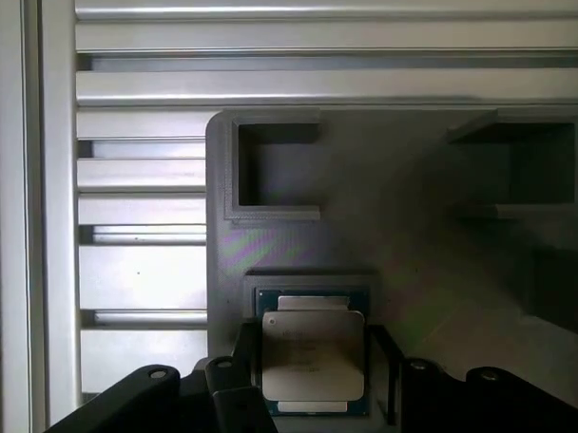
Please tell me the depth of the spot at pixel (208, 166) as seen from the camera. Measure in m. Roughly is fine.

0.16

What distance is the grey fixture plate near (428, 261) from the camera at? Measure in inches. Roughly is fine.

6

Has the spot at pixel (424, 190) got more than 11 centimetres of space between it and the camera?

yes

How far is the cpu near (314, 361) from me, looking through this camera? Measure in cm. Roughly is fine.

15

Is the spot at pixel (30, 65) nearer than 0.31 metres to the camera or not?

yes

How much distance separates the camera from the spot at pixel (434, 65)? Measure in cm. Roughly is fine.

17

